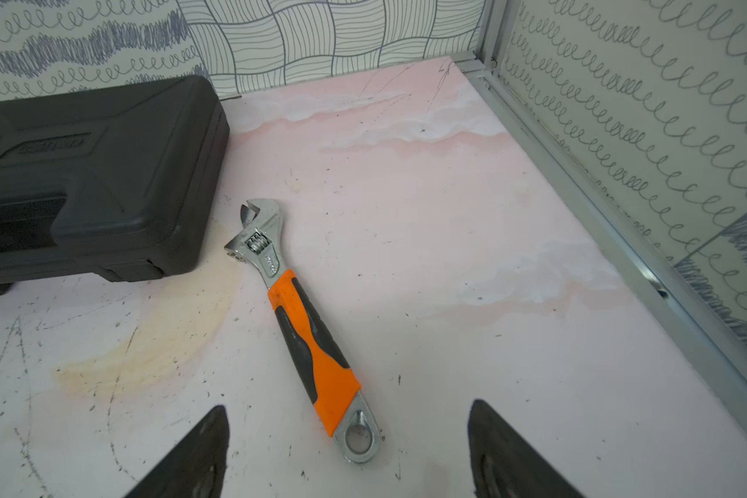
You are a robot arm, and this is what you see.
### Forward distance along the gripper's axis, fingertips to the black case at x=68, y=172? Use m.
The remaining forward travel before the fingers are even with the black case at x=68, y=172 is 0.150 m.

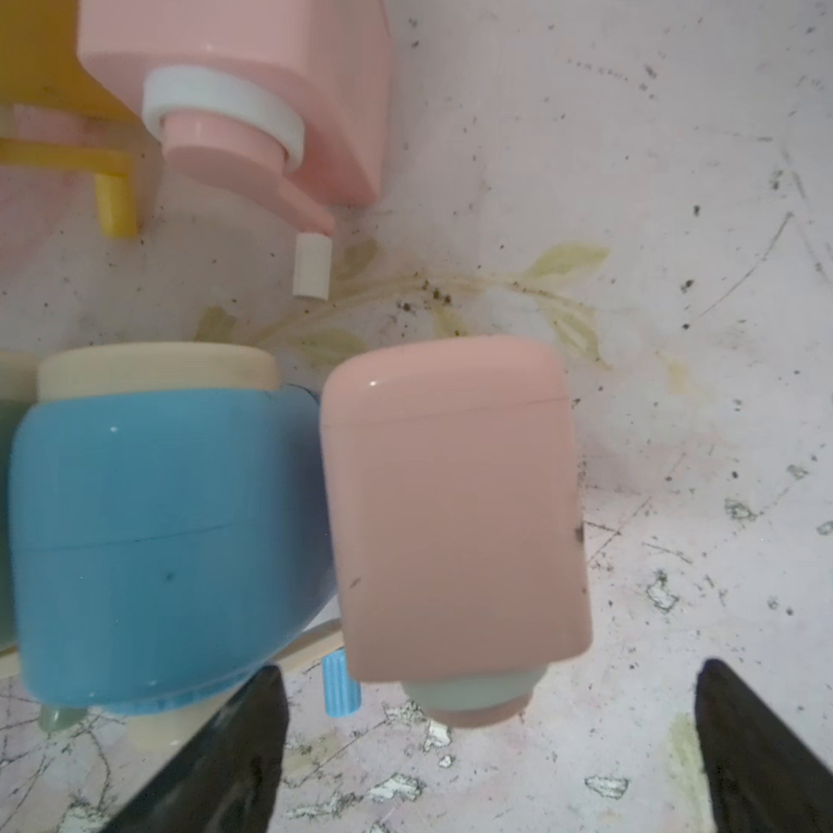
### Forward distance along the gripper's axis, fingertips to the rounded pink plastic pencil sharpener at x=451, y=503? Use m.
The remaining forward travel before the fingers are even with the rounded pink plastic pencil sharpener at x=451, y=503 is 0.019 m.

